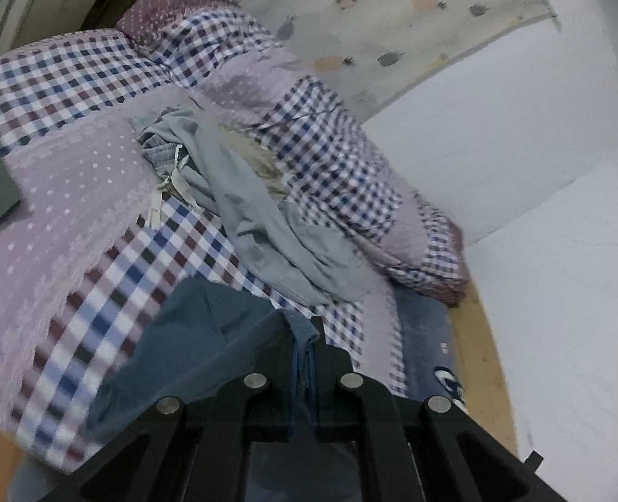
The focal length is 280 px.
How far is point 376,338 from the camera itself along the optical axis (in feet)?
3.11

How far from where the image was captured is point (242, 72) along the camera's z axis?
28.41 inches

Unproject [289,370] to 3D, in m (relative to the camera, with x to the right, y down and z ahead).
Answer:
(-0.007, 0.041, 0.090)

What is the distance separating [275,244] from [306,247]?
0.12 meters

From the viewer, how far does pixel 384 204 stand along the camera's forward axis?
1.06m

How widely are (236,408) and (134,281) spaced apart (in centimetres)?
36.1

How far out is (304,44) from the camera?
3.436 ft

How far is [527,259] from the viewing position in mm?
1292

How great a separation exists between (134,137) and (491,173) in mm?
1681

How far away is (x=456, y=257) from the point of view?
127.2 centimetres

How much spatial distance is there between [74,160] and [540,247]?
2.01m

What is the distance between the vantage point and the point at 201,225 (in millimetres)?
533

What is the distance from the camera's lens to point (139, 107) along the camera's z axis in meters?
0.51

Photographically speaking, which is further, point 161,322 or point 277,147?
point 277,147

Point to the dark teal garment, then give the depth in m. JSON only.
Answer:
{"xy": [196, 338], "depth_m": 0.379}

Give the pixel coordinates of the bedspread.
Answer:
(54, 228)

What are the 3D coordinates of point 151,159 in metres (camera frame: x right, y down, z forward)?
(-0.313, -0.184, 0.478)

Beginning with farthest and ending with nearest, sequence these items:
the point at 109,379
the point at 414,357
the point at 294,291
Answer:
the point at 414,357 > the point at 294,291 > the point at 109,379

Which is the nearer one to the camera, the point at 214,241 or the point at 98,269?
the point at 98,269
